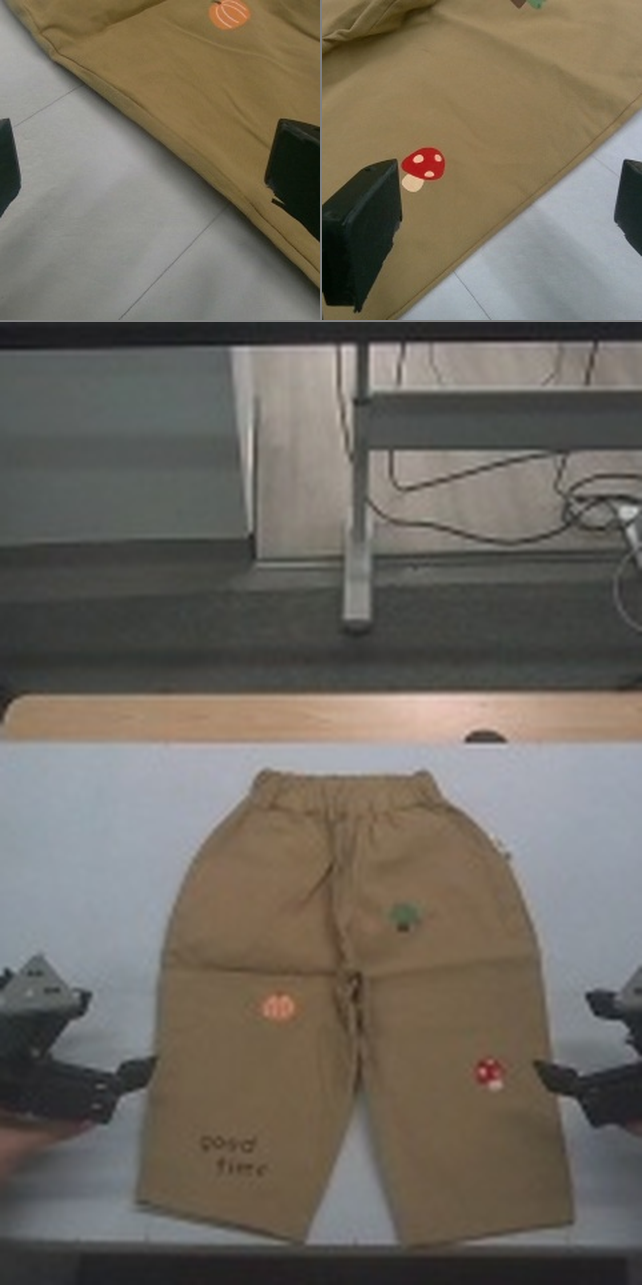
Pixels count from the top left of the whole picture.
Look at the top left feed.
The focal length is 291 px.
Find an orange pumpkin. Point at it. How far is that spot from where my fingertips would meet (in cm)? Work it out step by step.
Where the fingertips would meet: at (135, 147), depth: about 10.8 cm
Orange pumpkin: at (228, 13), depth: about 17.6 cm
Forward = object depth - fingertip depth = 17.6 - 10.8 = 6.8 cm
Right of the fingertips: about 6.0 cm
Down from the fingertips: about -8.5 cm
Distance = sqrt(forward^2 + right^2 + down^2) = sqrt(6.8^2 + 6.0^2 + (-8.5)^2) = 12.4 cm
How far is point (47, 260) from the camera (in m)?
0.115
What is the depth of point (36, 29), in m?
0.153
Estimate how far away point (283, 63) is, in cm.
17.1
